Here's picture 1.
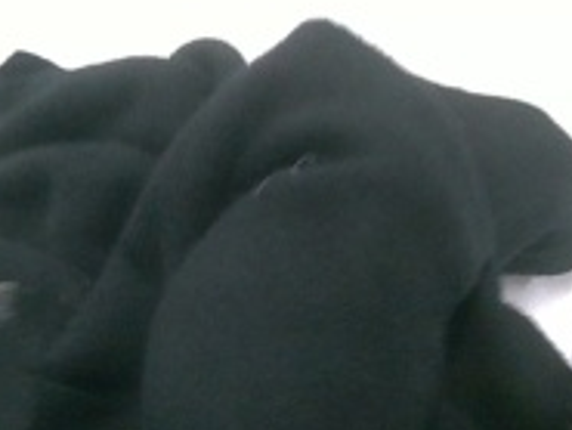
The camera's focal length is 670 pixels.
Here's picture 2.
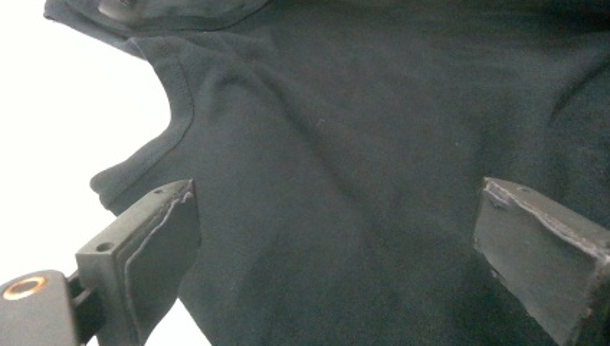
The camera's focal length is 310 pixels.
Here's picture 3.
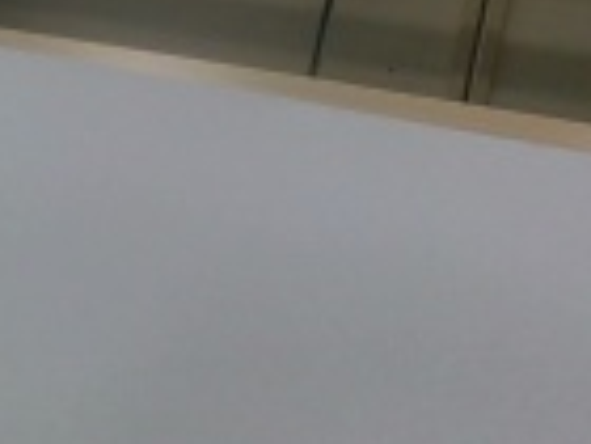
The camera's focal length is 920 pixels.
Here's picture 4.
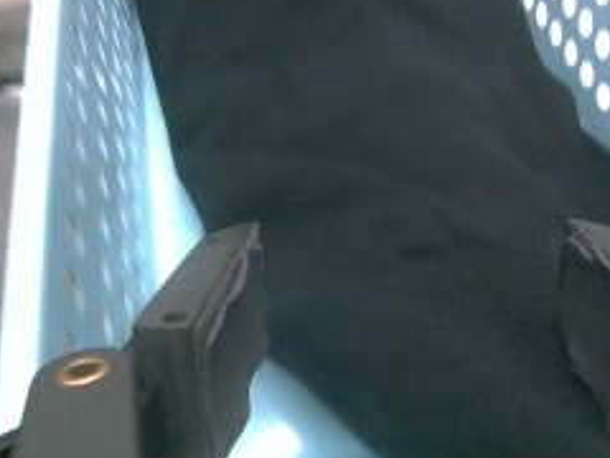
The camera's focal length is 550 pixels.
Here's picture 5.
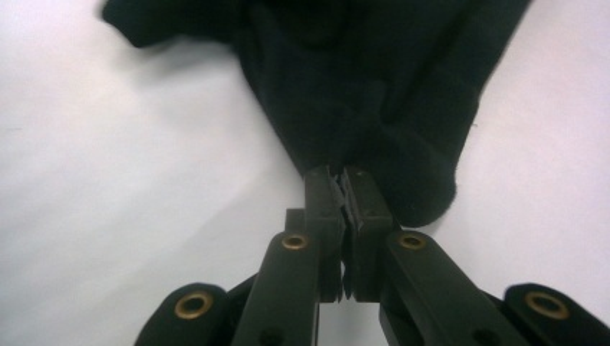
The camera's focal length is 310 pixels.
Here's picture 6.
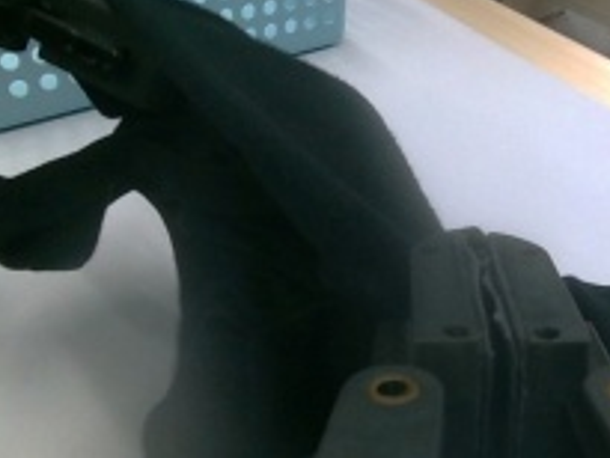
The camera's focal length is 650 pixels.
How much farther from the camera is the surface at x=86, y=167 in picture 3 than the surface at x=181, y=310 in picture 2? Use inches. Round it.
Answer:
10
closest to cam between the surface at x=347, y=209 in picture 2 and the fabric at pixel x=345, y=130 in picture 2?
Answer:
surface at x=347, y=209 in picture 2
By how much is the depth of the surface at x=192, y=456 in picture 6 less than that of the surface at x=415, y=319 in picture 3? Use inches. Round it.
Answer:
4
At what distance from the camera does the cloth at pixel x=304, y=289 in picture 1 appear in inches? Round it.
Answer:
3
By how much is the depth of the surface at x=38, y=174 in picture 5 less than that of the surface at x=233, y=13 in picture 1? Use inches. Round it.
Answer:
5
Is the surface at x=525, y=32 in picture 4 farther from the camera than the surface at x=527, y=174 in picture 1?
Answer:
Yep
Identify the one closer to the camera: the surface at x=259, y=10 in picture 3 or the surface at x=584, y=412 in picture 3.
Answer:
surface at x=584, y=412 in picture 3
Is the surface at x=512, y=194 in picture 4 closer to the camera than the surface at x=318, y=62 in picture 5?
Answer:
Nope
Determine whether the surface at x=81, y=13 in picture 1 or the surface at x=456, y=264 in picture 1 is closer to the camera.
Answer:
surface at x=456, y=264 in picture 1
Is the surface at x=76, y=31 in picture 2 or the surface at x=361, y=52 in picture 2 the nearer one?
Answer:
surface at x=361, y=52 in picture 2
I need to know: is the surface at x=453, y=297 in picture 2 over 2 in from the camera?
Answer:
Yep
